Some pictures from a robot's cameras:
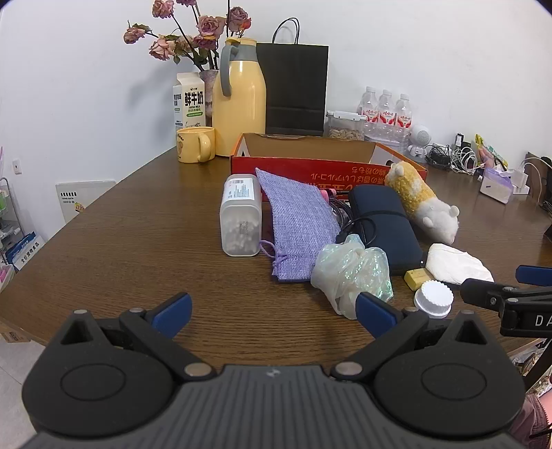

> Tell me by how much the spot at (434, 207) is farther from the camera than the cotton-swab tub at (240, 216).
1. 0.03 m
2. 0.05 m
2.
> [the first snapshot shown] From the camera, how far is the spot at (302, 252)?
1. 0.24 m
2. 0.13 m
1.
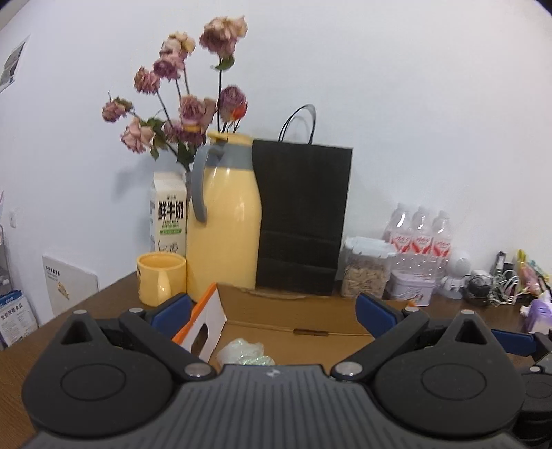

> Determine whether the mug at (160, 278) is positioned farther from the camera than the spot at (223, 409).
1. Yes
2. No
1.
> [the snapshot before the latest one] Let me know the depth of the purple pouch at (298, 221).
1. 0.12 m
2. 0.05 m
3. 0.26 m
3.
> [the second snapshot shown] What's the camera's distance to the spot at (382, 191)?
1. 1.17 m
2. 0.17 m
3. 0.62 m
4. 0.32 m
3.
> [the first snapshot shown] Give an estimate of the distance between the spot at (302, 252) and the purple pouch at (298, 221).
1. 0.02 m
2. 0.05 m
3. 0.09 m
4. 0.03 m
4.
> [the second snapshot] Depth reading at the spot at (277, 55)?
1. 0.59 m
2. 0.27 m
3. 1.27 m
1.
